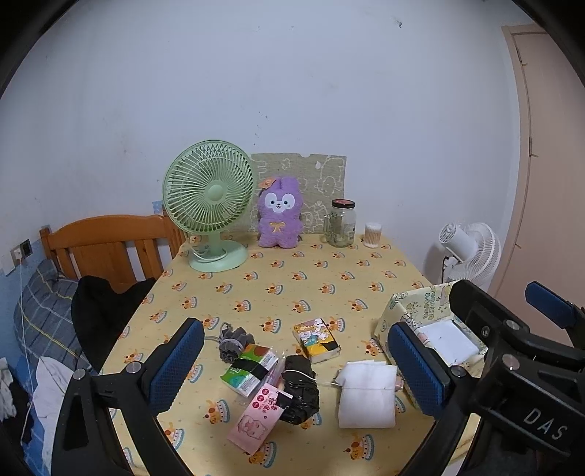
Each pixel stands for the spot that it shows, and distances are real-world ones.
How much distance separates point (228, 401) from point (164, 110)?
2.721 ft

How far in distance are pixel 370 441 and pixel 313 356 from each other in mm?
153

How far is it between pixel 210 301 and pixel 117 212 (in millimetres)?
621

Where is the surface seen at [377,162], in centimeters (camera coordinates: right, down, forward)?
(29.0, -33.1, 70.8)

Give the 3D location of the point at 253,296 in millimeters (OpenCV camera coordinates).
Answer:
(-90, 85, 472)

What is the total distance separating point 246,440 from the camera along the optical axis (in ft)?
0.638

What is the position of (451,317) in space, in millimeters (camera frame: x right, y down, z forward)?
(314, 123, 361)

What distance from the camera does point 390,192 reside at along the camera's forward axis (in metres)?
0.760

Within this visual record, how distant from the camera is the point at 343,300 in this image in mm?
461

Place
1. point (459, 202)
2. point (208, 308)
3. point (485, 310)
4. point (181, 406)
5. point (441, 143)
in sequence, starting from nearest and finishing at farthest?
1. point (485, 310)
2. point (181, 406)
3. point (208, 308)
4. point (441, 143)
5. point (459, 202)

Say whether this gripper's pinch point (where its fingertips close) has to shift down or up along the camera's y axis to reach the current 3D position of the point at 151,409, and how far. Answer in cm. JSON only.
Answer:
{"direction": "down", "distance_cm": 2.0}

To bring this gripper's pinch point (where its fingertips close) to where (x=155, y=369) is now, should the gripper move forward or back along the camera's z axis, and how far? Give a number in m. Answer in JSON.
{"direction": "back", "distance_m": 0.066}

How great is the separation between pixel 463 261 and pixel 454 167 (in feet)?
1.312

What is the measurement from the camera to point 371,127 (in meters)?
0.649

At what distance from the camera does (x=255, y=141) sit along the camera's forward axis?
64.5 centimetres

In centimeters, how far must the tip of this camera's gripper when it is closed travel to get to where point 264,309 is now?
31.6

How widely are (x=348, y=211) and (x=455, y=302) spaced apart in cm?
59.2

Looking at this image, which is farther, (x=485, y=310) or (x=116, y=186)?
(x=116, y=186)

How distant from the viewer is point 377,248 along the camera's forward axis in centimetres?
70.1

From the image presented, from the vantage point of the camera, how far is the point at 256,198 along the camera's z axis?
73.0 cm

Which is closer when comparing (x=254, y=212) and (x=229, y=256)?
(x=229, y=256)

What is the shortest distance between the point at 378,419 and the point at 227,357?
0.225 meters

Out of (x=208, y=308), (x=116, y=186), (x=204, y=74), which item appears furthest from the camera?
(x=116, y=186)

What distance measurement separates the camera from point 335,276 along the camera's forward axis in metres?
0.551

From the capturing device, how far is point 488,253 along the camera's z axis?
60.6 centimetres

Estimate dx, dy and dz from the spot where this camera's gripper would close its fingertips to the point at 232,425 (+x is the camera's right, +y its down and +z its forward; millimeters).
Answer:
(-79, 179, 87)
